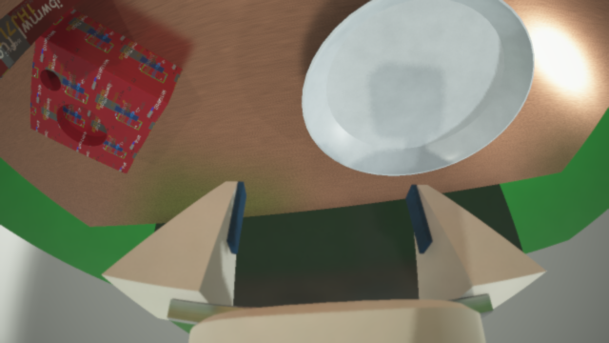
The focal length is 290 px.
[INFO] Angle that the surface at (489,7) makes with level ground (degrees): 46
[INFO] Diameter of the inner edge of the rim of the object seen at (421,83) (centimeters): 20
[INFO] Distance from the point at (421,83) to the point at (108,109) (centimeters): 25
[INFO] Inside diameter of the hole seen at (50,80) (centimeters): 2
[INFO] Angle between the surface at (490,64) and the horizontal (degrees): 0
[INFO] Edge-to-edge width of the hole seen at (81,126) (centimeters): 5
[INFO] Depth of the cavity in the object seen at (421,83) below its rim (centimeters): 2
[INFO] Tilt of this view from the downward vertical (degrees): 55
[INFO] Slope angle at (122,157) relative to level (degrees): 0
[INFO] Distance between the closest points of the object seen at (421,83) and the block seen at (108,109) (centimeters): 10
